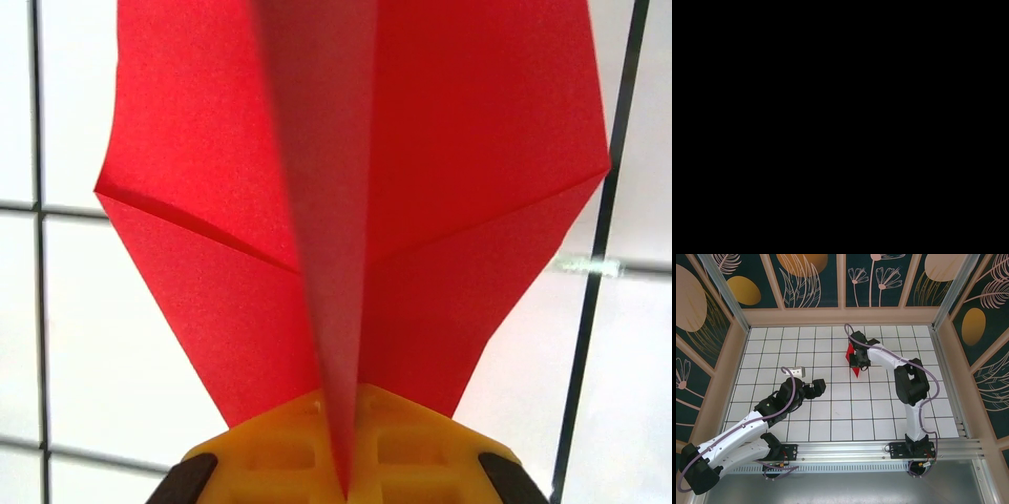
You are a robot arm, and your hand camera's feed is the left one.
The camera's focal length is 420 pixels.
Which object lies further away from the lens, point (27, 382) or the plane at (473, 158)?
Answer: point (27, 382)
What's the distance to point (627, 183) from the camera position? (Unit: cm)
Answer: around 12.6 cm
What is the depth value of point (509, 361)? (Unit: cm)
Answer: around 13.8 cm
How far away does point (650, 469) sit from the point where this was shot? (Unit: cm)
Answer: around 13.6 cm
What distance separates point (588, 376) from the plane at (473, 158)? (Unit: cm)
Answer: around 9.4 cm
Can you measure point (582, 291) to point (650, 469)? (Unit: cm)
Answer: around 6.5 cm
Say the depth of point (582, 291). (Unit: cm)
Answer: around 13.2 cm
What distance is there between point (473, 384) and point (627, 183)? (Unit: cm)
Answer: around 8.0 cm
